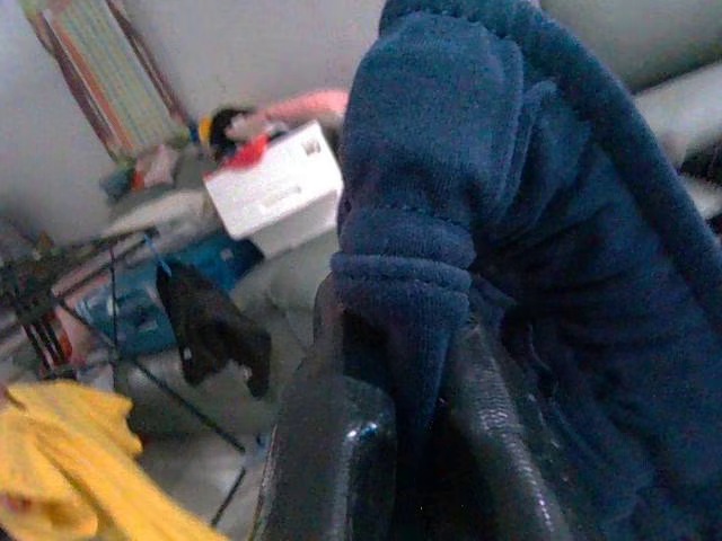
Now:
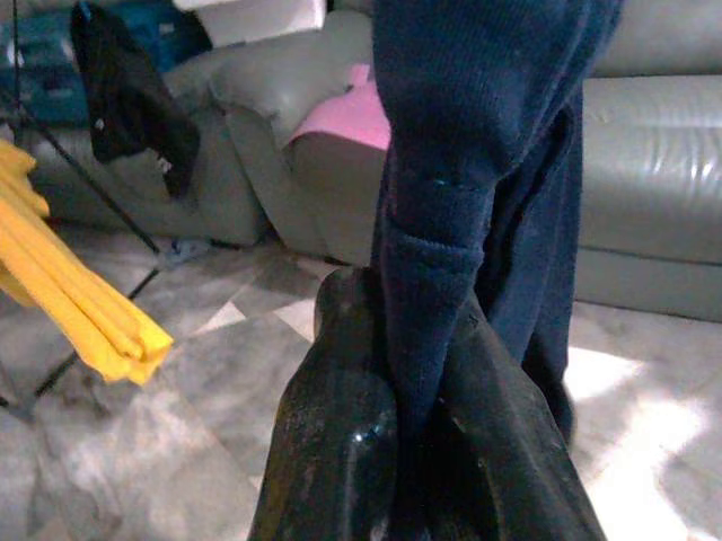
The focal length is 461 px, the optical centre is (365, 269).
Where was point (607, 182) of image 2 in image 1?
hidden
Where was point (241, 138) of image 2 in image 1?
[304, 330]
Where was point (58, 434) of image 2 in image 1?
out of view
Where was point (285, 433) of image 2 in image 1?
on the gripper
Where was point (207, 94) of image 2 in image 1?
[267, 300]
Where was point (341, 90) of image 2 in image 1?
hidden
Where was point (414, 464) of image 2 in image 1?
on the gripper
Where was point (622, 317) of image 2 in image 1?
out of view
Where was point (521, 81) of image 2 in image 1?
on the gripper
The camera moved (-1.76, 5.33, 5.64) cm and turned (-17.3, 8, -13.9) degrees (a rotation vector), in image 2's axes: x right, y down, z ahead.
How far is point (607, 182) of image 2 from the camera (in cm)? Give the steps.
Same point in image 1: hidden, so can't triangulate
Depth by eye ~ 79.5 cm
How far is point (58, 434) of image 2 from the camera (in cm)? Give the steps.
Same point in image 1: out of view, so can't triangulate
Depth by eye ~ 100.8 cm
